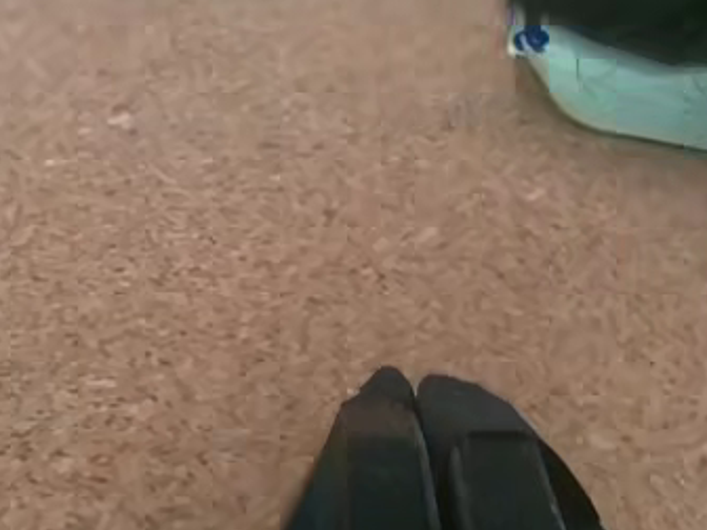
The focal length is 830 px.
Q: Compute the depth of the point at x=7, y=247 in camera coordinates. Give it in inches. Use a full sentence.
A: The estimated depth of the point at x=7, y=247 from the camera is 4.8 inches.
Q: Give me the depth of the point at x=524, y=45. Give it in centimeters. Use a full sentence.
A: The range from the camera to the point at x=524, y=45 is 18.8 centimeters.
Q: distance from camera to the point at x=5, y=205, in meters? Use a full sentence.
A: The range from the camera to the point at x=5, y=205 is 0.130 meters.
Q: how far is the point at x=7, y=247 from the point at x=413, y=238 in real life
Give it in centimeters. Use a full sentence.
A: distance from the point at x=413, y=238 to the point at x=7, y=247 is roughly 6.2 centimeters
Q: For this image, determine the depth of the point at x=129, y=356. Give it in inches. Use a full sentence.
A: The point at x=129, y=356 has a depth from the camera of 4.3 inches.
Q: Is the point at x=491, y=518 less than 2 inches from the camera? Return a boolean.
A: False
